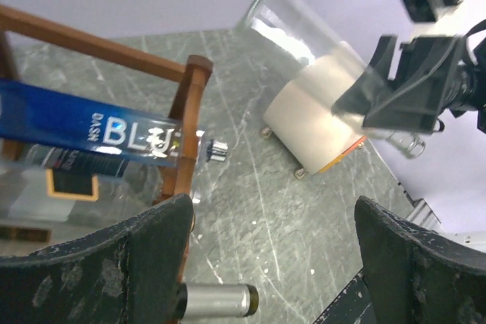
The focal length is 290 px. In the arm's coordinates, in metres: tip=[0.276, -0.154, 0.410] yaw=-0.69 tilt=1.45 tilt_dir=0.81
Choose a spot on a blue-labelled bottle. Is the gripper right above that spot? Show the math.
Blue-labelled bottle: pixel (79, 124)
Spot straight below the gripper: (152, 289)
Gap right in the image ≈ -0.134 m
Gap up in the image ≈ 0.134 m
Image right, in the arm's axes = (cos(yaw), sin(yaw)) = (cos(-0.69), sin(-0.69)) = (0.771, -0.637)
Image up, in the arm's axes = (-sin(yaw), cos(yaw)) = (0.637, 0.771)
Move = gap right × image right + gap up × image up = -0.134 × (0.771, -0.637) + 0.134 × (0.637, 0.771) = (-0.018, 0.189) m
Goal = tip + move = (0.276, -0.154) + (-0.018, 0.189) = (0.258, 0.035) m
Length of the move = √((-0.018)² + 0.189²) = 0.190 m
Lined up (within 0.02 m)? 0.190 ≥ 0.02, so no
